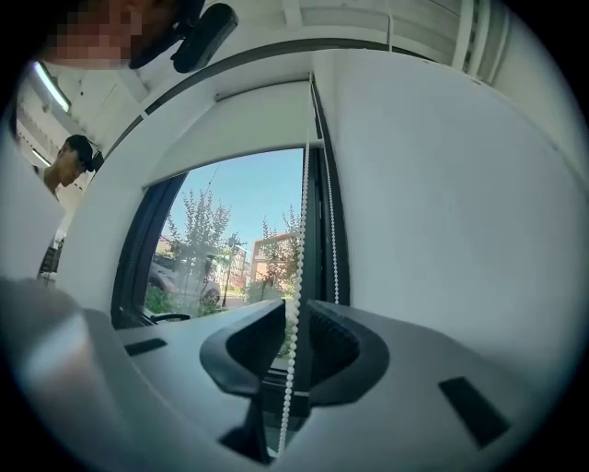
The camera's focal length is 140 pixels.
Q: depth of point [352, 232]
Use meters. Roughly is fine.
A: 0.21
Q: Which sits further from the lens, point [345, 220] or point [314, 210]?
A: point [314, 210]
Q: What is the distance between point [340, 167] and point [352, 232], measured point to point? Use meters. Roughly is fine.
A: 0.15
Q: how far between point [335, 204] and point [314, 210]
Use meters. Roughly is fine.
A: 0.06
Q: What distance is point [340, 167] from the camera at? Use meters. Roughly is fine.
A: 0.27
